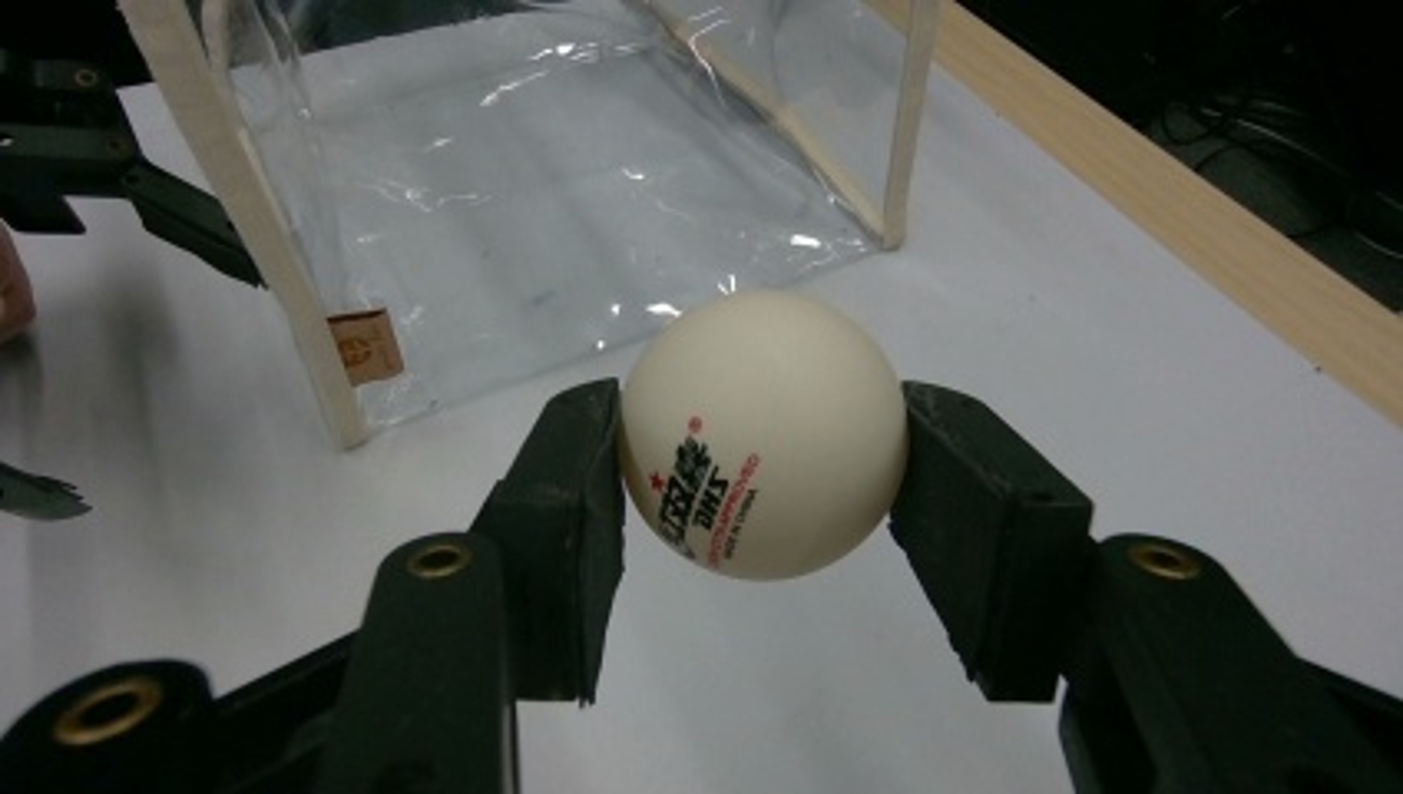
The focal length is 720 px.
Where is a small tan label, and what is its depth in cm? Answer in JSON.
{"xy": [359, 345], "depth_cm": 22.6}
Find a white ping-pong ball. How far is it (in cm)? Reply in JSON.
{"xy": [762, 435], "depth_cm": 7.1}
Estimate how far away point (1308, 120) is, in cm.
152.4
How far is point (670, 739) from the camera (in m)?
0.21
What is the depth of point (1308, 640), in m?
0.23
